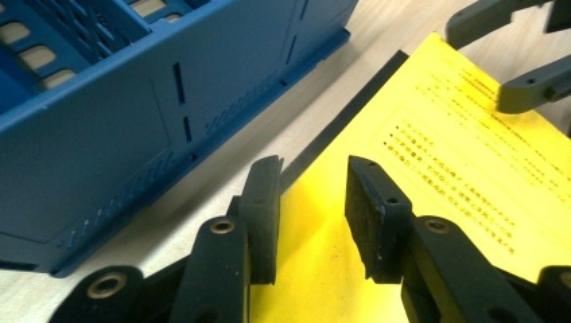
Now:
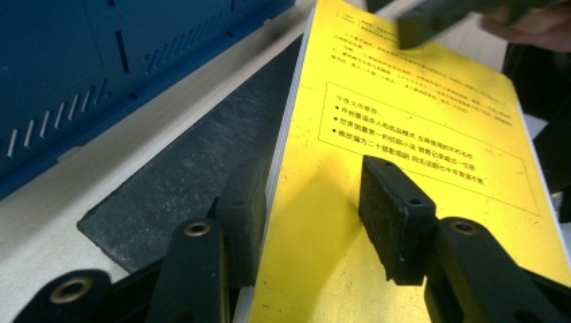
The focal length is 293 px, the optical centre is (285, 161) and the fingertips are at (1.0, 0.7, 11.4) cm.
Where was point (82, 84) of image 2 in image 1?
[153, 162]
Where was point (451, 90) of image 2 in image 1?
[529, 161]
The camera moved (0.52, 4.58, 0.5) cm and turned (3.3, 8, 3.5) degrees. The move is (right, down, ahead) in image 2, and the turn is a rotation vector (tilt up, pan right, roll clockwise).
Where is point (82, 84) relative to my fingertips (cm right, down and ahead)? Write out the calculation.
In image 1: (153, 162)
Lens distortion: small
Corrected for the turn = (153, 162) rotated by (-3.3, -8, -3.5) degrees = (101, 190)
Parallax in y = 190 - 84 = 106 px
Pixels from centre = 190 - 161 = 29 px
Depth = (focal length · move down - pixels from centre · move ahead) / parallax = (293 · 4.58 - 29 · 0.5) / 106 = (1341.94 - 14.5) / 106 = 1327.44 / 106 = 12.5 cm
Right of the camera ≈ -8.8 cm
Down from the camera ≈ -3.4 cm
From the fingertips = (right, down, depth) - fingertips = (-8.8, -3.4, 12.5) - (1.0, 0.7, 11.4) = (-9.8, -4.1, 1.1) cm
Between the fingers? no
